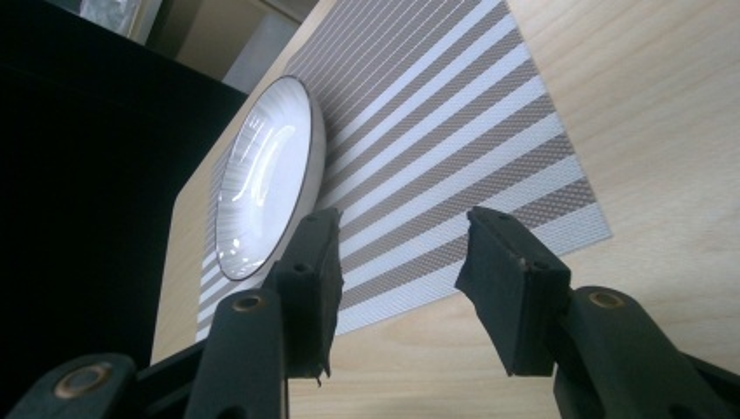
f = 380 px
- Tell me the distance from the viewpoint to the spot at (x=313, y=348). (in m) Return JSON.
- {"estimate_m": 0.077}
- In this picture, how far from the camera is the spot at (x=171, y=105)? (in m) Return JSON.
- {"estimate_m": 1.443}
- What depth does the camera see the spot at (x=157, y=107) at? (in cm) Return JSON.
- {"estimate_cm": 142.2}
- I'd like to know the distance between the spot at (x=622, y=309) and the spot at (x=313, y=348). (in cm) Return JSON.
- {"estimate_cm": 5.7}
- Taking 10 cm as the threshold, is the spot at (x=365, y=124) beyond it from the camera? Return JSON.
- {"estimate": true}
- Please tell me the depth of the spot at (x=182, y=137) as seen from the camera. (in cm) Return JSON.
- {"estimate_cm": 149.2}
